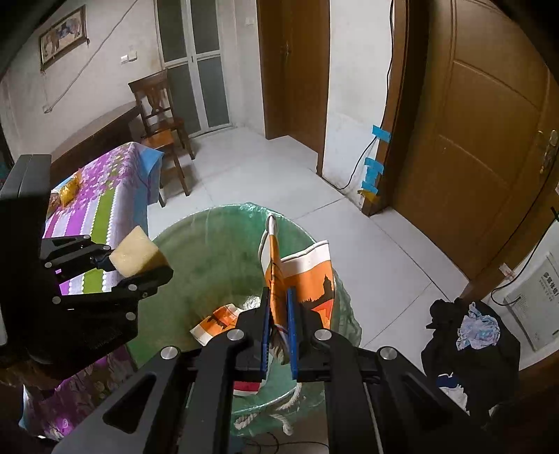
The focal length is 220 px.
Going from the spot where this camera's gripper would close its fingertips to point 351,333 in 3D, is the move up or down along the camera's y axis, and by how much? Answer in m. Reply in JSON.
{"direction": "down", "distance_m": 0.056}

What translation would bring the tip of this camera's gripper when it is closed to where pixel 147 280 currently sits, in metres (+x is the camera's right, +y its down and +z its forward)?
(-0.105, -0.004, 0.016)

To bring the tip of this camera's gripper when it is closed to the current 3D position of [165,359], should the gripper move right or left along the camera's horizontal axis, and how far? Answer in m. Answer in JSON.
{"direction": "left", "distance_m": 0.040}

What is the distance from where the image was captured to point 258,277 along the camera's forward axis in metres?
0.370

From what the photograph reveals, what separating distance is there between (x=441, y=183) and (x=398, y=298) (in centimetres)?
68.1

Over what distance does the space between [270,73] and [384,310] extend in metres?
2.054

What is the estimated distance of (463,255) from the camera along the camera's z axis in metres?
0.930

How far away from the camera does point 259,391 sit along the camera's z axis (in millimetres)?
221

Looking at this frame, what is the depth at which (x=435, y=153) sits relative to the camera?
86.8 cm

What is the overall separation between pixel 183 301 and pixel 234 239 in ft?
0.415

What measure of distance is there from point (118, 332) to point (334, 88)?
1.392m

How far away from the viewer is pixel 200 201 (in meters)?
1.450

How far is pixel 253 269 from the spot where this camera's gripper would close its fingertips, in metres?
0.239

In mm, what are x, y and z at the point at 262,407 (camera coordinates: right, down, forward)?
(-13, 135, 133)

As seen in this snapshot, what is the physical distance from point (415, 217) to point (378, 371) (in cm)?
142.2

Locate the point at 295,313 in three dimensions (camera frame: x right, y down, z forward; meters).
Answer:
(0.007, 0.033, 0.093)

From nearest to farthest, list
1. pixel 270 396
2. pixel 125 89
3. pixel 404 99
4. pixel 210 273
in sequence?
pixel 270 396
pixel 210 273
pixel 404 99
pixel 125 89

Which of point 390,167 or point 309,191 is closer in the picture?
point 390,167

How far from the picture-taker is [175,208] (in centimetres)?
141.9

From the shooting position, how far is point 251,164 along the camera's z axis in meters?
1.754

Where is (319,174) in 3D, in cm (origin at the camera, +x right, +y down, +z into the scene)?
(31.0, -49.7, 158.6)

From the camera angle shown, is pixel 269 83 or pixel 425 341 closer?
pixel 425 341

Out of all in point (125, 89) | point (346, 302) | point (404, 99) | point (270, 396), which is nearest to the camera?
point (270, 396)

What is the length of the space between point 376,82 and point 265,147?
133.9 cm

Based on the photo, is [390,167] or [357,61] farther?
[390,167]

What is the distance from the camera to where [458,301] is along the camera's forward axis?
0.785 m

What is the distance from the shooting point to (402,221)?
1.251 meters
